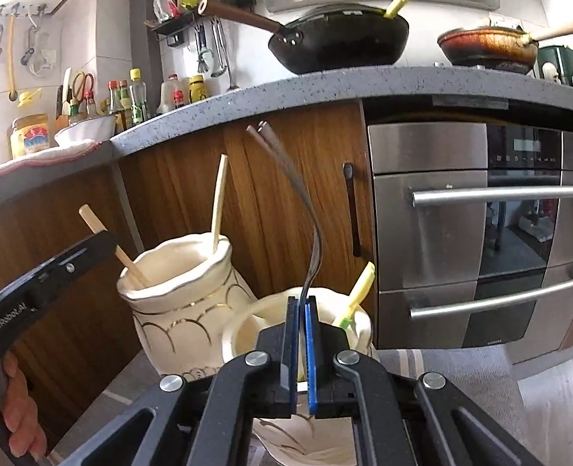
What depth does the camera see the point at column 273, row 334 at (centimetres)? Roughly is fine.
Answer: 10 cm
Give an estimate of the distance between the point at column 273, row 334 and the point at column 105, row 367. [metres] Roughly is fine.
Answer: 0.49 m
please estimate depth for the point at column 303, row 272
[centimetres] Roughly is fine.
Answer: 48 cm
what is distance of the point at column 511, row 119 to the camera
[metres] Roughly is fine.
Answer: 0.33 m
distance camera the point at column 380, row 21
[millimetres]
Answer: 418 mm
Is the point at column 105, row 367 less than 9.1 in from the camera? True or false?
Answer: false
